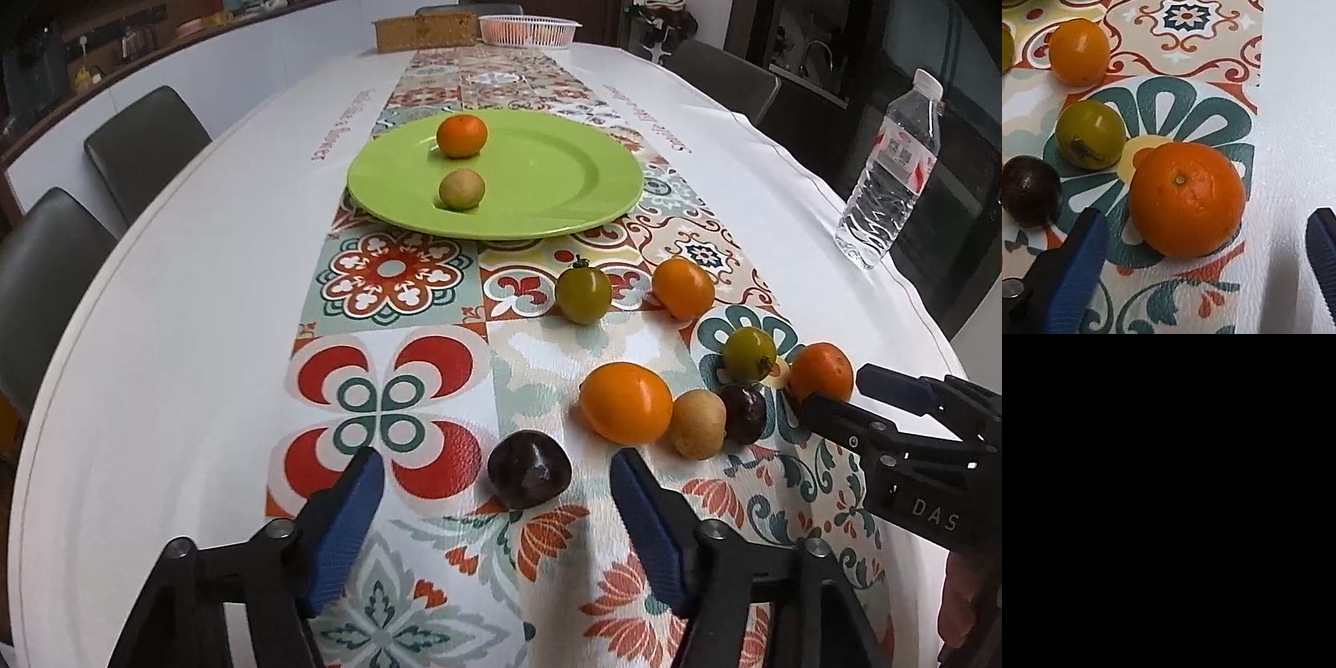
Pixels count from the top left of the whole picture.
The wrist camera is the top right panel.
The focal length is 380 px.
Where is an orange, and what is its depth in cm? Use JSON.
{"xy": [1185, 199], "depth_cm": 11.4}
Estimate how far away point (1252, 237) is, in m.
0.137
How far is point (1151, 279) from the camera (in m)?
0.128
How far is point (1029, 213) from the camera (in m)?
0.128
